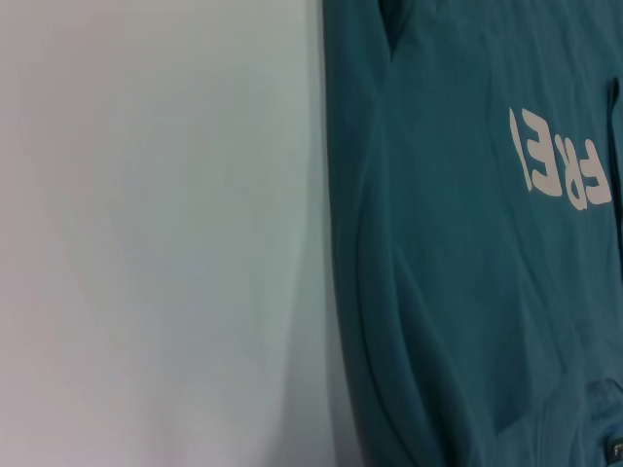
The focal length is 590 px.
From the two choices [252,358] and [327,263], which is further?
[327,263]

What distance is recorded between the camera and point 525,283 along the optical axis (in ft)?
0.95

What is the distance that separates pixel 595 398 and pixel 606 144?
0.701ft

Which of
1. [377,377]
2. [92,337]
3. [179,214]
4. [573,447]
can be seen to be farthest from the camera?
[573,447]

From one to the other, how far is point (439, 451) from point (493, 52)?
0.24 meters

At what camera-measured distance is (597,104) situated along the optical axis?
1.487ft

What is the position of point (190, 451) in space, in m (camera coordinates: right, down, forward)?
(-0.030, 0.056, 0.156)

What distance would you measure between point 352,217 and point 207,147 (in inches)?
2.41

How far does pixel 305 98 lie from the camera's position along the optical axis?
0.737 ft

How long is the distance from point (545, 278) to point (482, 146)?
77 mm

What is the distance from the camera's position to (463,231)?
0.27 metres

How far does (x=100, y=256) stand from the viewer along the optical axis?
0.15m

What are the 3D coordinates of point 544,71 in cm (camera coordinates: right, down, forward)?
(15.6, -10.9, 39.1)

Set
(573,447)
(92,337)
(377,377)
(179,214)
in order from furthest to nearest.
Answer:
(573,447) → (377,377) → (179,214) → (92,337)

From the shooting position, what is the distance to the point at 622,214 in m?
0.42

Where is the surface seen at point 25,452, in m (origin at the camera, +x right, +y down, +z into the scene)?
(-0.061, 0.047, 0.130)

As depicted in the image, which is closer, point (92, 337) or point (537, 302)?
point (92, 337)

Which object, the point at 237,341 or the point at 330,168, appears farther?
the point at 330,168

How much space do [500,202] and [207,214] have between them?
0.571 ft

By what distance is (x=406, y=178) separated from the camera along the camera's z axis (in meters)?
0.25

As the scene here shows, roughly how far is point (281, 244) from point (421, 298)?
0.06 metres

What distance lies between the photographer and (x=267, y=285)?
18.8 cm

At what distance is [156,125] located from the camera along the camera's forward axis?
0.17 meters
